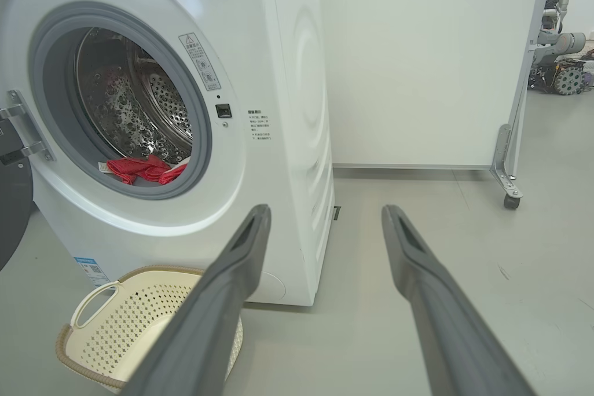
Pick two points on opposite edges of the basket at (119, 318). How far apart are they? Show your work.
Real size ≈ 25.1 cm
Endpoints: (80, 374), (157, 266)
Size in pixels = √((157 - 80)² + (374 - 266)²) = 133 px
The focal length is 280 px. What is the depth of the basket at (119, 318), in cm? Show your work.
Depth = focal length · real size / size in pixels = 280 · 25.1 / 133 = 52.8 cm
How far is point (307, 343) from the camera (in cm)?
60.1
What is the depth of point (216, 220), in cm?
53.4
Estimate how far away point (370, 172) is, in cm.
123.8
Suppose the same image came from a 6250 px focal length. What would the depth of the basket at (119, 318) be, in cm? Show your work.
Depth = focal length · real size / size in pixels = 6250 · 25.1 / 133 = 1179.5 cm
